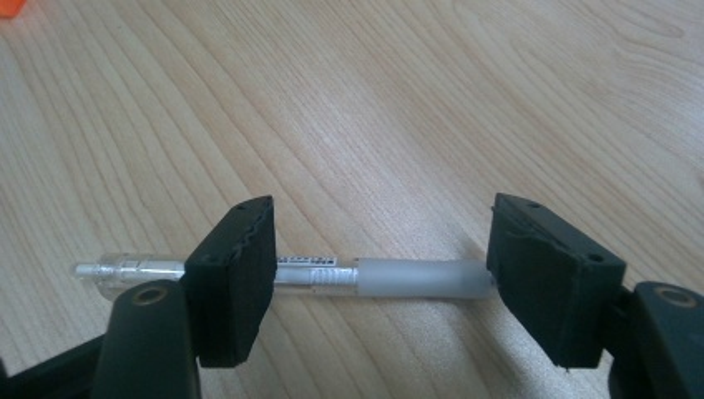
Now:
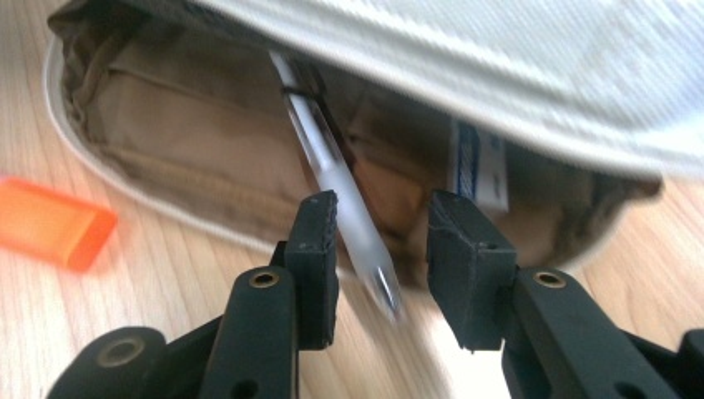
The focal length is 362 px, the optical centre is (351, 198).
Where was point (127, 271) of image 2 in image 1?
[41, 9]
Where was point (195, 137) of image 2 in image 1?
out of view
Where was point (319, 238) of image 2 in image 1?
on the gripper
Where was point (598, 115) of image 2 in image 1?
out of view
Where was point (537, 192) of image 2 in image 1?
out of view
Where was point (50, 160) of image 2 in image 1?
out of view
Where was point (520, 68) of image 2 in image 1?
out of view
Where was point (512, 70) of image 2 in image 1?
out of view
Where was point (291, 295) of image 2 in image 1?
on the gripper
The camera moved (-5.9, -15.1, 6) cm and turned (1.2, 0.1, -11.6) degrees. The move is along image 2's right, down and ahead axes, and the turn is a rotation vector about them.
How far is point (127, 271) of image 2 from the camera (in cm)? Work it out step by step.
Match in image 1: (41, 9)
Lens distortion: small
With the camera's turn undone = (41, 9) rotated by (-1.2, -0.1, 11.6) degrees = (87, -39)
Disparity in y = -39 - 271 = -310 px
Pixels from centre = -39 - 198 = -237 px
Depth = (focal length * move down - pixels from centre * move ahead) / disparity = (362 * (-15.1) - (-237) * 6) / (-310) = (-5466.2 - (-1422)) / (-310) = -4044.2 / (-310) = 13.0 cm
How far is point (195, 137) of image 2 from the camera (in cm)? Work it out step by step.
Match in image 1: out of view, so can't triangulate
Depth by eye ≈ 14.5 cm
